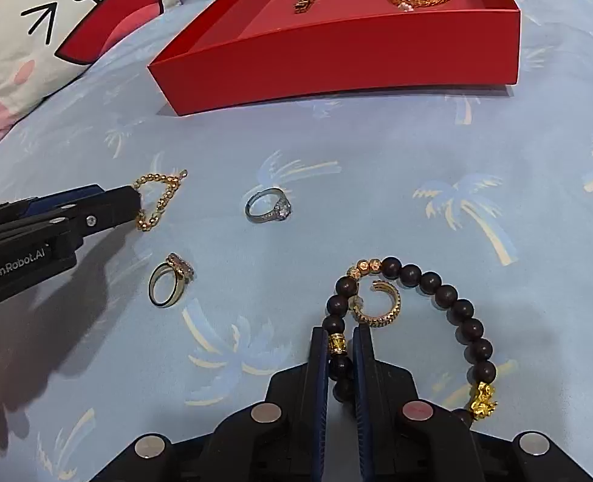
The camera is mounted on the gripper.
The range from the camera to the spot at <370, 24> is 175 mm.
Relative to the camera, the spot at <419, 405> sits at a depth of 73 mm.
The spot at <89, 346> is at a depth of 155 mm.
Comparing the spot at <246, 384> with the spot at <321, 442>, the nearer to the camera is the spot at <321, 442>.
A straight line from the spot at <89, 346> to the spot at <321, 442> would be 134 mm long.
